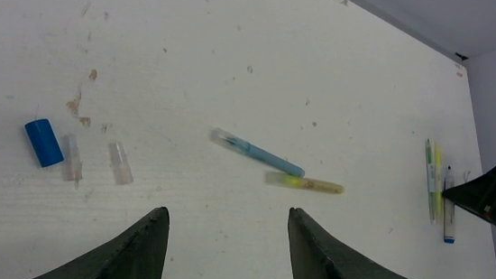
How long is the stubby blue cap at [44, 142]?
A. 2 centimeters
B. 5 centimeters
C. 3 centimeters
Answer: C
